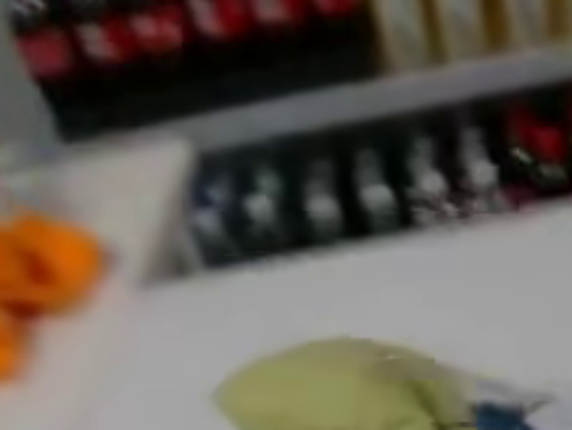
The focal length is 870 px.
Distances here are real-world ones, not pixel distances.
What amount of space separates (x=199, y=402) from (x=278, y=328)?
0.070 m

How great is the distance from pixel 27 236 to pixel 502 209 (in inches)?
24.99

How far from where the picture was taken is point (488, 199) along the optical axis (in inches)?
43.53

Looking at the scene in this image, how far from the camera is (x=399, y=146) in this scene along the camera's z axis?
50.18 inches

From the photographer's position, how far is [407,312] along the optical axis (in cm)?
50.8

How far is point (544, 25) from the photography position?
1028 millimetres

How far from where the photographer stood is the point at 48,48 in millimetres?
1073

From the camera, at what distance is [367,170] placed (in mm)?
1206

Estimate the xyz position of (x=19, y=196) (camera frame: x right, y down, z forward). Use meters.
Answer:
(-0.248, -0.015, 0.844)

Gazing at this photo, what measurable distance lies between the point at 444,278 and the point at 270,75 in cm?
60.1

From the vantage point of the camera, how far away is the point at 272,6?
103.6 centimetres

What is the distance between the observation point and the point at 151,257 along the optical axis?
2.228 ft

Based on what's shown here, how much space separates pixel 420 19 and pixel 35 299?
60.2 cm

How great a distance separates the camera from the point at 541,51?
1024 millimetres

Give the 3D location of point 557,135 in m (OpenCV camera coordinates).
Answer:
(0.344, -0.098, 1.085)

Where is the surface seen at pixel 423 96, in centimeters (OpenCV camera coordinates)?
(16.7, -14.0, 104.8)
